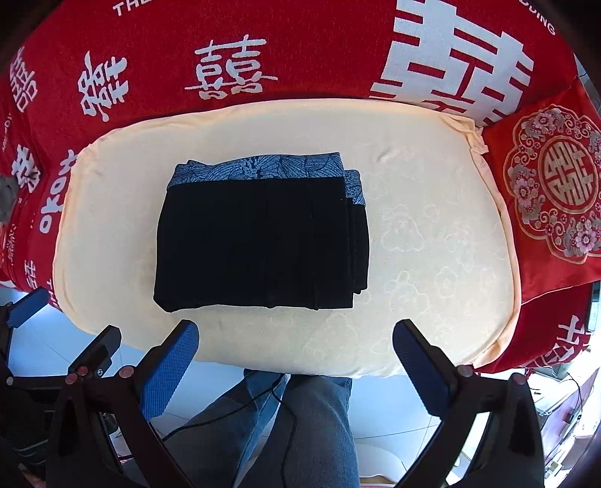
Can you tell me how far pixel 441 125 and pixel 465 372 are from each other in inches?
20.78

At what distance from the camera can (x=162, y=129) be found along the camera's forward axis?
42.5 centimetres

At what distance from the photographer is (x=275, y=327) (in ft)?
1.121

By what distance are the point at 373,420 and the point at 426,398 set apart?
1061mm

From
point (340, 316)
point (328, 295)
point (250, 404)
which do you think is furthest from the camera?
point (250, 404)

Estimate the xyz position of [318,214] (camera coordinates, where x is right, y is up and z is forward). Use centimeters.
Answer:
(2.9, 5.1, 27.9)

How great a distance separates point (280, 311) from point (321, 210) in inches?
6.33

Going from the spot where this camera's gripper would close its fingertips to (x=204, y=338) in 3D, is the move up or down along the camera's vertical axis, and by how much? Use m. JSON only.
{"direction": "down", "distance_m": 0.102}

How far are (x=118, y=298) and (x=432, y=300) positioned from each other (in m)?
0.582

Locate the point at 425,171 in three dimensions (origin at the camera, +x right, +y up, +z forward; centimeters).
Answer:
(24.0, 15.7, 35.7)

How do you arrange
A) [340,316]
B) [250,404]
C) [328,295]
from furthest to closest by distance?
[250,404] > [340,316] > [328,295]

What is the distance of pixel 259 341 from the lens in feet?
1.132

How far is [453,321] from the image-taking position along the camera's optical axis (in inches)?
12.51

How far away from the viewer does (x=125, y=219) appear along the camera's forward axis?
1.274ft

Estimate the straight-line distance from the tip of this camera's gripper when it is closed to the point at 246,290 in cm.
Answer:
16.3

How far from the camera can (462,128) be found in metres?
0.373

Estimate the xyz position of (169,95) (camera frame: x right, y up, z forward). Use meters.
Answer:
(-0.275, 0.353, 0.360)

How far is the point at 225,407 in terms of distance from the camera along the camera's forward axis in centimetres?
41.0

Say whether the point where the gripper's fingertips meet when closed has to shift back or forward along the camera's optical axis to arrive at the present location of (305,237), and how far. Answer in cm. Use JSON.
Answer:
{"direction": "forward", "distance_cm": 14.9}

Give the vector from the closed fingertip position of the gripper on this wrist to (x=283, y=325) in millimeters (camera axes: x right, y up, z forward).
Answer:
(-19, -68, 211)

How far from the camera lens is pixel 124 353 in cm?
90.8

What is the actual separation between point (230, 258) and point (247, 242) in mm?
30

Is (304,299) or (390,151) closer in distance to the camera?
(304,299)

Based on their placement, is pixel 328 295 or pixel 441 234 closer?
pixel 328 295

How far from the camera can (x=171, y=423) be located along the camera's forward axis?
84.2 cm

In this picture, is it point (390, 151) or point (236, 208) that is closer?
point (236, 208)
